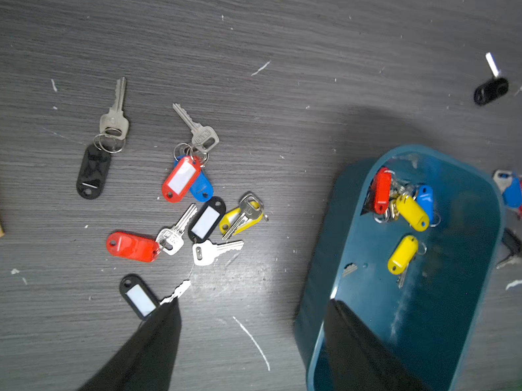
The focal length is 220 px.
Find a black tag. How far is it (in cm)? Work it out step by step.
Position in the image: (95, 164)
Endpoints: (86, 198), (99, 149)
Apparent span = sqrt((99 - 86)^2 + (198 - 149)^2) = 51 px
Real span: about 4.4 cm
Distance = focal length * real span / apparent span = 220 * 4.4 / 51 = 19.0 cm
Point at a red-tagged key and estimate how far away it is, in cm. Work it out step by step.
Position in the image: (126, 245)
Endpoints: (106, 241), (159, 253)
Apparent span = sqrt((159 - 106)^2 + (253 - 241)^2) = 54 px
Real span: about 5.1 cm
Distance = focal length * real span / apparent span = 220 * 5.1 / 54 = 20.8 cm
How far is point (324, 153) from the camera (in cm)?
24.5
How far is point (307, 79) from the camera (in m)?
0.235
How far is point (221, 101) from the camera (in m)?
0.221
